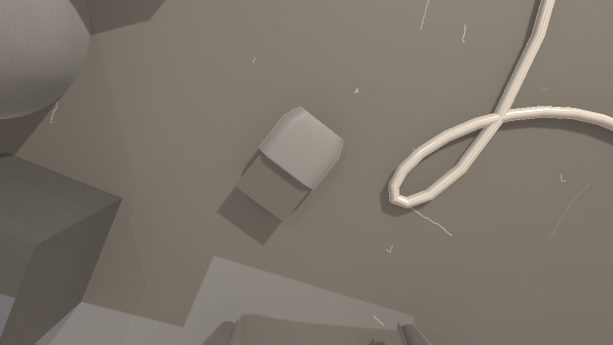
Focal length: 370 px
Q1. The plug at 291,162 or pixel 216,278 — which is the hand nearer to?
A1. pixel 216,278

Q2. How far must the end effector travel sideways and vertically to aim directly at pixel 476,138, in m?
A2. 0.063 to the right, then 0.078 up

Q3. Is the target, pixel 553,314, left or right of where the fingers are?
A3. right

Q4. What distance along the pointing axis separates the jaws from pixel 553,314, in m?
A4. 0.012

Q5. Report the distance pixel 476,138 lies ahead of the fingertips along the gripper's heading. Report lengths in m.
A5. 0.009

